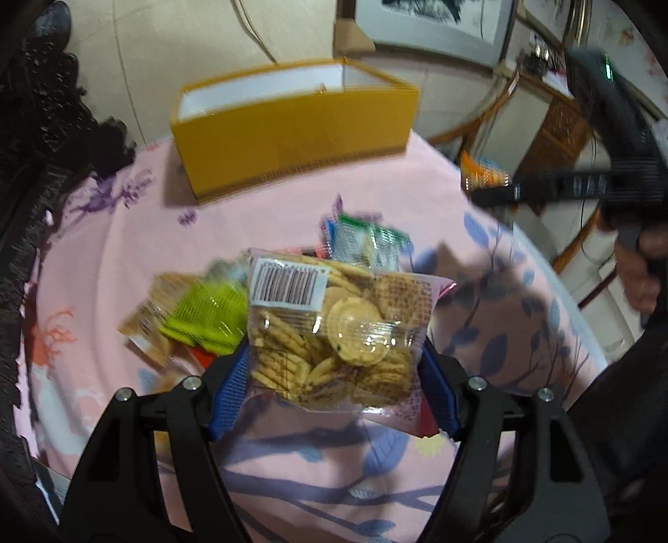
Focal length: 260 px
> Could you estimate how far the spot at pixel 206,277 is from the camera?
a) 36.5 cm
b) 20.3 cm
b) 20.3 cm
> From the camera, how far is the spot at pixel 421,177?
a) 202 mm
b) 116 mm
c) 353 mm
c) 353 mm
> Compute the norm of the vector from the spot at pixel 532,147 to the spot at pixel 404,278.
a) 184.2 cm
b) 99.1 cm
b) 99.1 cm
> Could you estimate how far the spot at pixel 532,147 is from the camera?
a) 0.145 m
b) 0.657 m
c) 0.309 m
b) 0.657 m
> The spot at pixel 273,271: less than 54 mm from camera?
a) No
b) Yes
a) No
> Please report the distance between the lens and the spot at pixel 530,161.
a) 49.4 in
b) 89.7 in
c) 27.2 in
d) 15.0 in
c) 27.2 in
